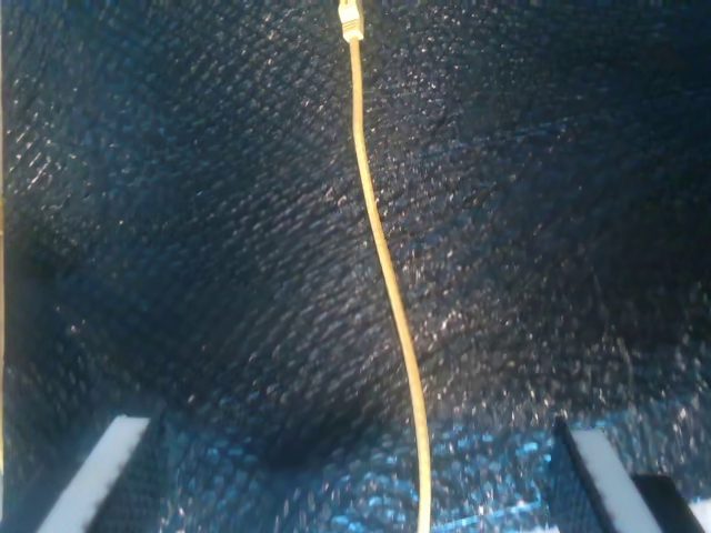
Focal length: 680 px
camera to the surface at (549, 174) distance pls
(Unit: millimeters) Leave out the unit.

396

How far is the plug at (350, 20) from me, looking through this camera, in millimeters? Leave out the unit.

426

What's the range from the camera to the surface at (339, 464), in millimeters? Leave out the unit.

358

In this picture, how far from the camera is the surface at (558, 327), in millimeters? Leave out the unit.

372

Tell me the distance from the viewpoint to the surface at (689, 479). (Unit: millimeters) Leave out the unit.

352

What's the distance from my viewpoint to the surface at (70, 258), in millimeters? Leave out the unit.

394

